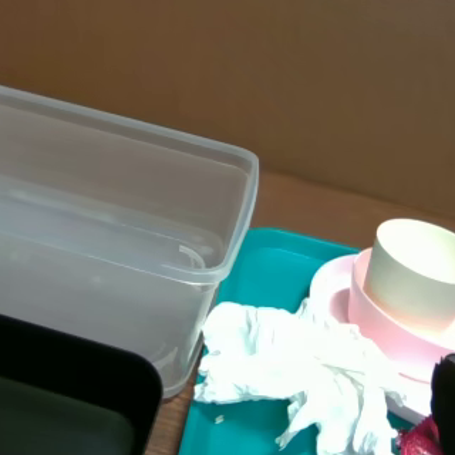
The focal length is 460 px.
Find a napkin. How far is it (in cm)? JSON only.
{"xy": [296, 357], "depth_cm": 27.6}
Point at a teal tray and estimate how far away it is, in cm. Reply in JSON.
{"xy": [280, 259], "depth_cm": 44.1}
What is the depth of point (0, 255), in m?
0.272
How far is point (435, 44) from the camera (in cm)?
51.6
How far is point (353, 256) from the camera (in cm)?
43.4
